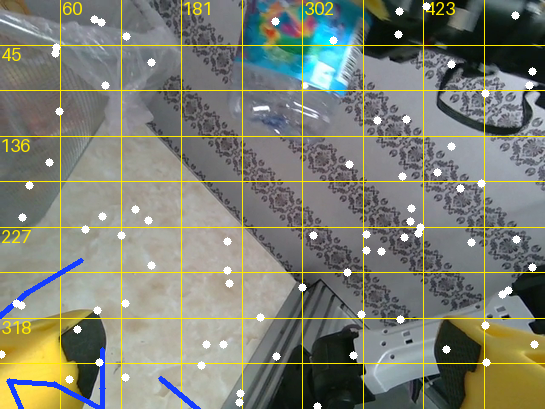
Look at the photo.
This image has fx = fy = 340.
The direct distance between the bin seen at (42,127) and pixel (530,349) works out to 325 mm.
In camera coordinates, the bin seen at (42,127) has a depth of 270 mm.
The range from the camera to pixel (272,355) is 539 mm.
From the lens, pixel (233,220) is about 711 mm away.
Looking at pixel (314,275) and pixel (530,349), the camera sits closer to pixel (530,349).
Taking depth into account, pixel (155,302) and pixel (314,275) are 410 mm apart.
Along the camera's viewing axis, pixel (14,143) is 273 mm out.
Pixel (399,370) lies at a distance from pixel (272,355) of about 214 mm.
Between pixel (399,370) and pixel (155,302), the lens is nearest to pixel (399,370).
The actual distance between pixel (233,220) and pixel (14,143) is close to 467 mm.
